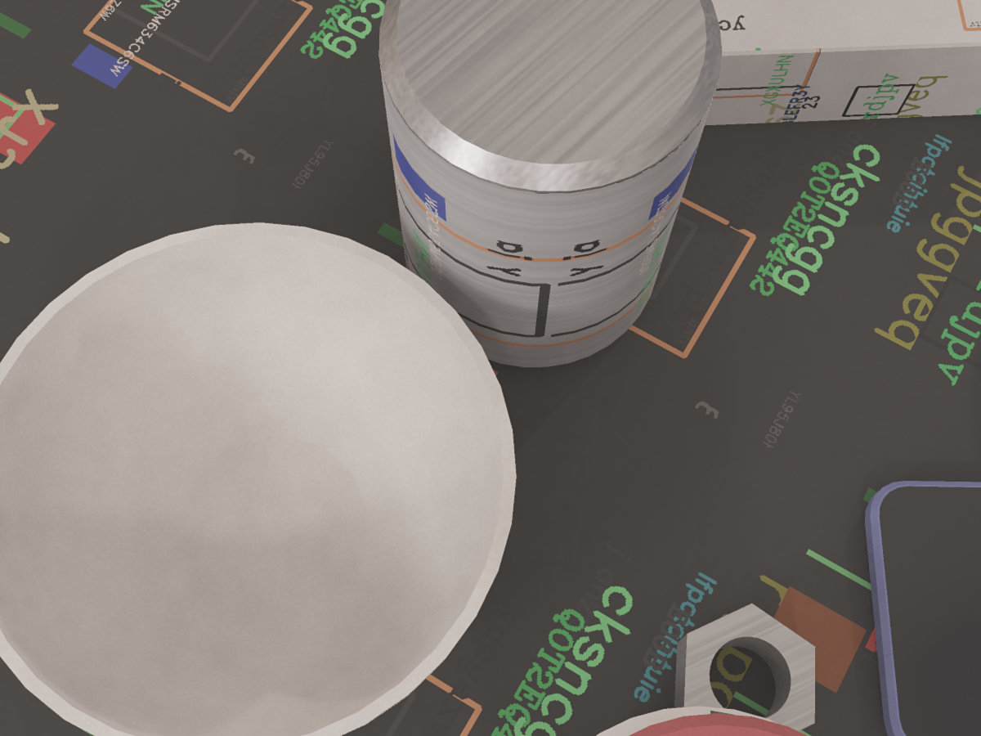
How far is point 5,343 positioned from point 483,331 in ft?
0.458

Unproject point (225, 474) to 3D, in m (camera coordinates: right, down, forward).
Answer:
(-0.072, 0.029, 0.336)

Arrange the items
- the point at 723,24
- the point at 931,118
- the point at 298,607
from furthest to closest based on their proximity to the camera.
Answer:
the point at 931,118 > the point at 723,24 > the point at 298,607

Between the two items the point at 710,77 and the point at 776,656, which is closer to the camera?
the point at 710,77

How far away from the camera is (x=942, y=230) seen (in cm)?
36.9

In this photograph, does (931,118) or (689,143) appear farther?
(931,118)

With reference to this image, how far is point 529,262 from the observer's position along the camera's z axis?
285mm

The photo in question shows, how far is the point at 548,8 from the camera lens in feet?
0.866

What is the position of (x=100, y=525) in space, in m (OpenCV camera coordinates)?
(-0.102, 0.041, 0.322)

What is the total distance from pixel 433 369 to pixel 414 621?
0.210ft

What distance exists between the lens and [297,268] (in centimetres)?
31.8

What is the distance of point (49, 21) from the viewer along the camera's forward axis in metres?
0.393

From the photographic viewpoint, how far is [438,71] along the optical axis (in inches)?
10.17

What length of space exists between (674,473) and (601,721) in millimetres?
70

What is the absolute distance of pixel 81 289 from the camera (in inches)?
11.80

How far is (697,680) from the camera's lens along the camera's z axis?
305 millimetres

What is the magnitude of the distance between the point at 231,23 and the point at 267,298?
0.116 meters
